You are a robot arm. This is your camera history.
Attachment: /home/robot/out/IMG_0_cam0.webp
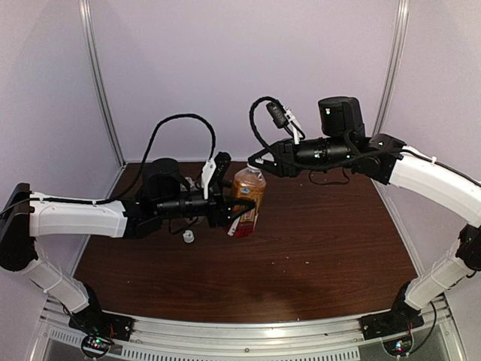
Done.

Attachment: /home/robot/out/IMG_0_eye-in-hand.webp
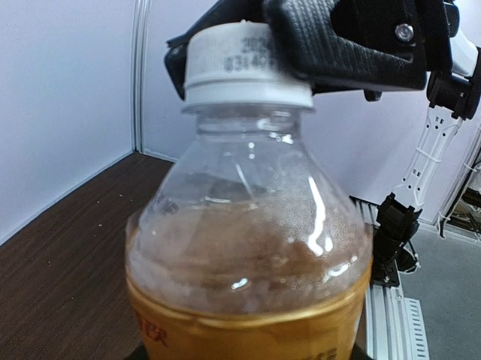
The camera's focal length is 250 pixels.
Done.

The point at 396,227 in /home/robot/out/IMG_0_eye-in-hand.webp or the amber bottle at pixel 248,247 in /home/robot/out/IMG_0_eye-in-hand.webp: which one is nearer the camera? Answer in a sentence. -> The amber bottle at pixel 248,247 in /home/robot/out/IMG_0_eye-in-hand.webp is closest.
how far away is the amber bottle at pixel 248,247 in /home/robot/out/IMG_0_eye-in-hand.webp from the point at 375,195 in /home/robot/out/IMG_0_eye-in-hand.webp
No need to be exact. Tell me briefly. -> roughly 73cm
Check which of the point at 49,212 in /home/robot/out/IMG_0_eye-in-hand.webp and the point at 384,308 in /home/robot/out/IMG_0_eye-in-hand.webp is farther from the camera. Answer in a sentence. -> That's the point at 49,212 in /home/robot/out/IMG_0_eye-in-hand.webp.
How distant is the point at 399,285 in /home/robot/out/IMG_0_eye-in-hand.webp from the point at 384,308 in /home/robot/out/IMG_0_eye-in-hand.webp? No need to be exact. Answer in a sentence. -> It comes to 8cm.
